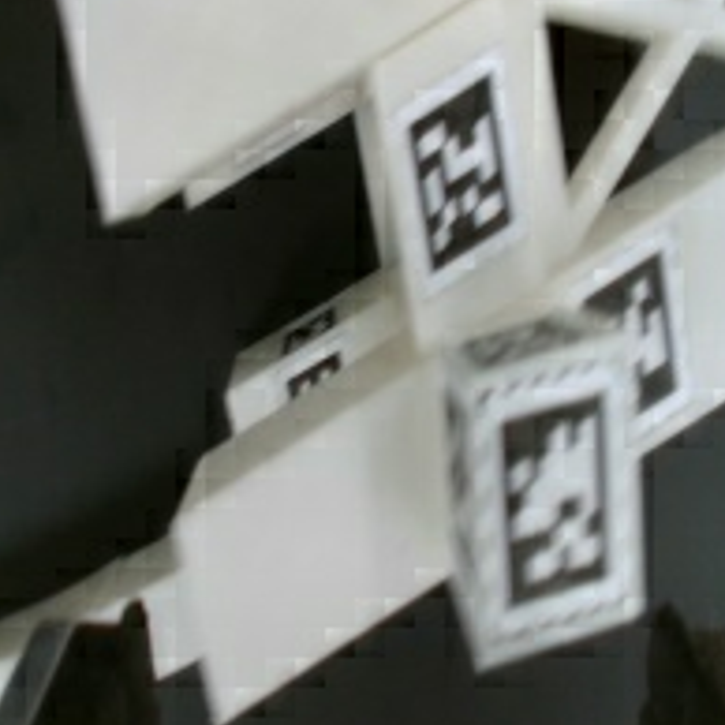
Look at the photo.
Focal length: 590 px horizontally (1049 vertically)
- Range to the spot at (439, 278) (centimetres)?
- 13.3 centimetres
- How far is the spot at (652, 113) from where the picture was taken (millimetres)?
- 143 millimetres
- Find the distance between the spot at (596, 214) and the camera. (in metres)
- 0.145 metres
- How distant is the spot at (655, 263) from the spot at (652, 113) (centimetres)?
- 2.2 centimetres
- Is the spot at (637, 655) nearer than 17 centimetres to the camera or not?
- No
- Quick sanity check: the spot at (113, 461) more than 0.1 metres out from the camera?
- Yes
